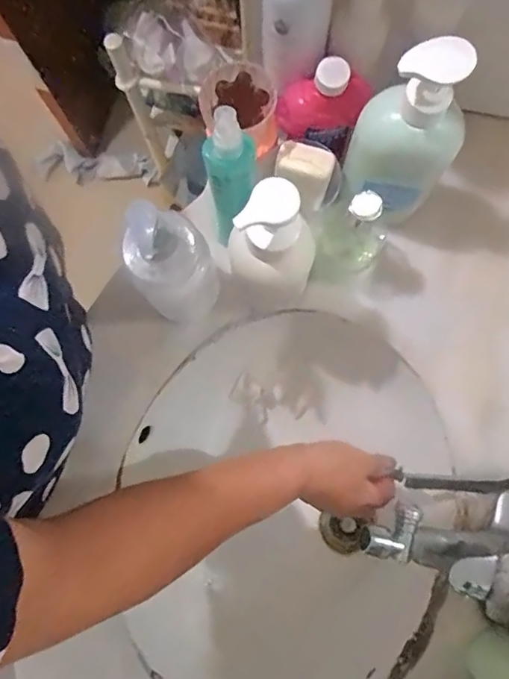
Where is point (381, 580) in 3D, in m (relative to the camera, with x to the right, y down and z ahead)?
(0.160, 0.305, 0.645)

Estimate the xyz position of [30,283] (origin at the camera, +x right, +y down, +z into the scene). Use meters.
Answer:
(-0.143, -0.036, 0.326)

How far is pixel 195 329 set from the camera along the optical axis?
55.1 centimetres

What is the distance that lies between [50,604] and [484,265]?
0.515 meters

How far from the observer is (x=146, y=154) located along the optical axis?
55.13 inches

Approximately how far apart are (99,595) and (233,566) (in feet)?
1.177

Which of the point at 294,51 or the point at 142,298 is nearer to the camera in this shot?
the point at 294,51

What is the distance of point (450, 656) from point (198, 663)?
0.850ft

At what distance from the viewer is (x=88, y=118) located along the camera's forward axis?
131.0cm

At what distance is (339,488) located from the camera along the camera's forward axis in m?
0.459

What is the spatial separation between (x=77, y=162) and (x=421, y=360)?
124.9 centimetres

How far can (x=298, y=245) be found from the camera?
0.434 metres

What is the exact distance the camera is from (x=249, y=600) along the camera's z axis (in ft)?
2.051

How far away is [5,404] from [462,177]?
1.702 ft

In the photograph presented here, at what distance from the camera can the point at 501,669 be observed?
1.480 ft

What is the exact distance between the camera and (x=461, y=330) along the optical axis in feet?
1.806

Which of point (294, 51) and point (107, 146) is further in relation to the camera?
point (107, 146)

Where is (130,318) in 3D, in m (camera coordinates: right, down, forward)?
(-0.132, -0.022, 0.540)

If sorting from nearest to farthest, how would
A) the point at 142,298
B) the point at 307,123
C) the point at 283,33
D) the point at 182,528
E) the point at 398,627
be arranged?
the point at 182,528 < the point at 283,33 < the point at 307,123 < the point at 142,298 < the point at 398,627

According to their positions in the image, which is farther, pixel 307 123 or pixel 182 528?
pixel 307 123

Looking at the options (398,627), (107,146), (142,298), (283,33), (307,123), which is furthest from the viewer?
(107,146)

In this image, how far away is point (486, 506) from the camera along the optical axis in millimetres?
524

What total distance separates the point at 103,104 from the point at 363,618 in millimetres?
1311
